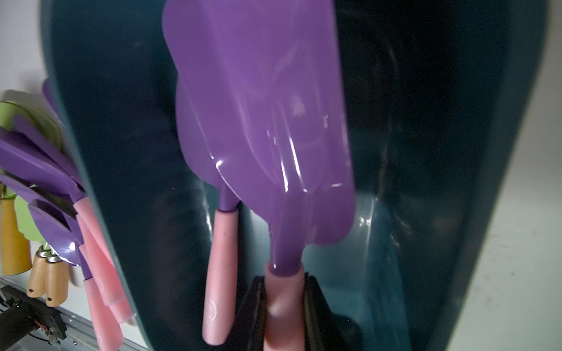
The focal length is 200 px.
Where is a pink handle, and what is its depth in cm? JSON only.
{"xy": [219, 311], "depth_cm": 14.5}
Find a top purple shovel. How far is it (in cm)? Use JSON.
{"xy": [256, 59], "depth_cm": 5.9}
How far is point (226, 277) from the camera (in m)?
0.142
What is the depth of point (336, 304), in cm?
15.1
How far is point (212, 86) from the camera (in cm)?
6.9
